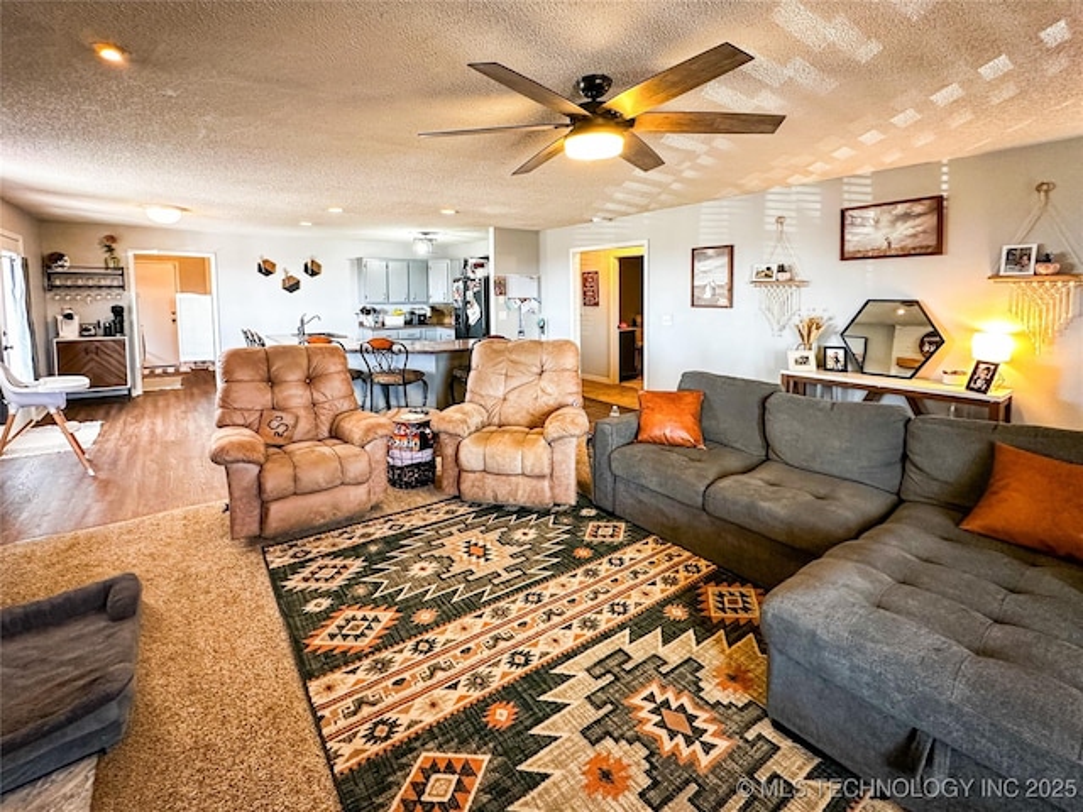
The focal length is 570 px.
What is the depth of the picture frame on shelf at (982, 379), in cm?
395.7
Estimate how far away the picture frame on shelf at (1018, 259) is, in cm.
385.9
